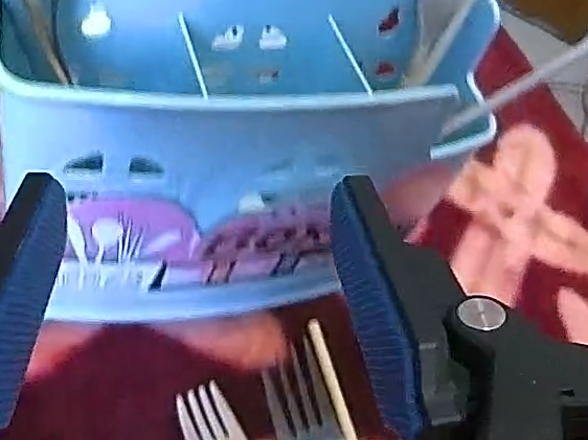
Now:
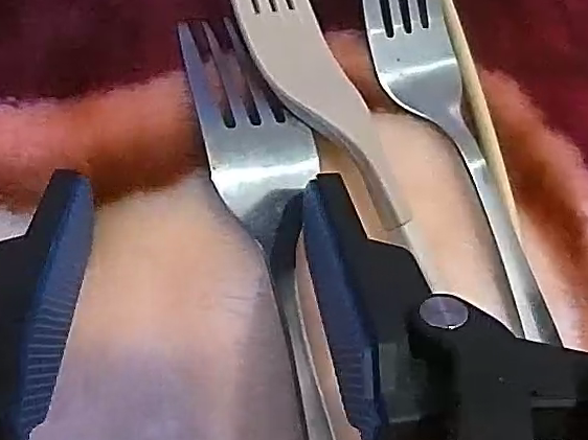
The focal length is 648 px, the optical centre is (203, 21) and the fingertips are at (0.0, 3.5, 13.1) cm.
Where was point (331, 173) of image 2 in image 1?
out of view
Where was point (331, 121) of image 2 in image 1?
out of view
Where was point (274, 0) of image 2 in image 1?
[215, 434]
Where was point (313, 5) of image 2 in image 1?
[242, 426]
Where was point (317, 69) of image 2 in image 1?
out of view
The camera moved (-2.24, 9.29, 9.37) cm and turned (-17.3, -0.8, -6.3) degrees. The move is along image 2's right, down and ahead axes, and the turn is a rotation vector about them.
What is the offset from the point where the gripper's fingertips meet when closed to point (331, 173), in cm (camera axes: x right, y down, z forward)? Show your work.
Same point in image 1: out of view, so can't triangulate
Depth by eye ≈ 13.8 cm
Right of the camera = (x - centre x) * depth / focal length = (331 - 203) * 13.8 / 648 = 2.7 cm
Down from the camera = (y - centre y) * depth / focal length = (173 - 21) * 13.8 / 648 = 3.2 cm
Offset = (right, down, depth) - fingertips = (2.7, 3.2, 13.8) - (0.0, 3.5, 13.1) = (2.7, -0.3, 0.7) cm
Between the fingers? maybe
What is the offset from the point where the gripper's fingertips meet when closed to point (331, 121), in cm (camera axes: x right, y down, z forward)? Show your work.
Same point in image 1: out of view, so can't triangulate
Depth by eye ≈ 13.6 cm
Right of the camera = (x - centre x) * depth / focal length = (331 - 203) * 13.6 / 648 = 2.7 cm
Down from the camera = (y - centre y) * depth / focal length = (121 - 21) * 13.6 / 648 = 2.1 cm
Offset = (right, down, depth) - fingertips = (2.7, 2.1, 13.6) - (0.0, 3.5, 13.1) = (2.7, -1.4, 0.5) cm
Between the fingers? maybe
